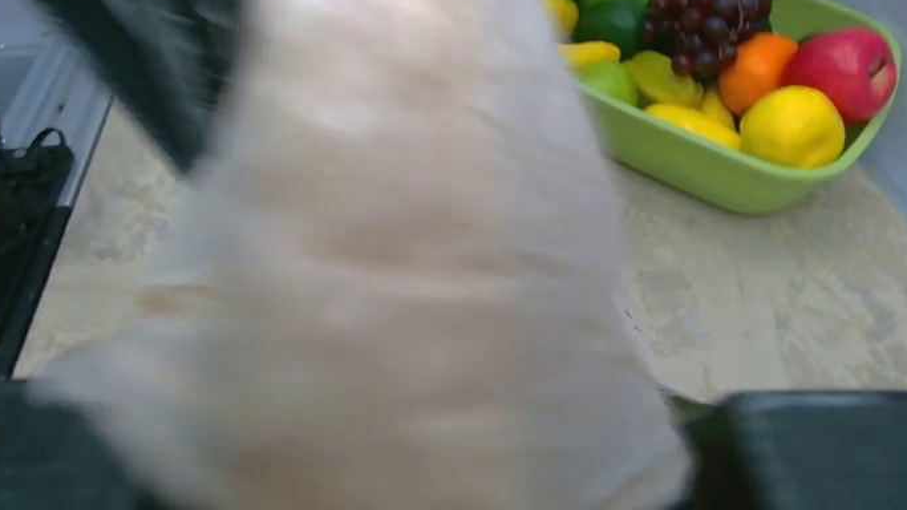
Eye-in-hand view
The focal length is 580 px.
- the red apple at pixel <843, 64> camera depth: 434 mm.
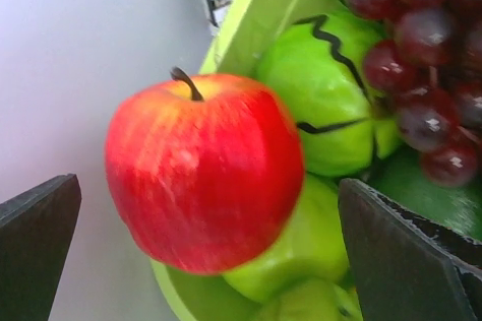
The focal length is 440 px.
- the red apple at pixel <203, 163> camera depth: 139 mm.
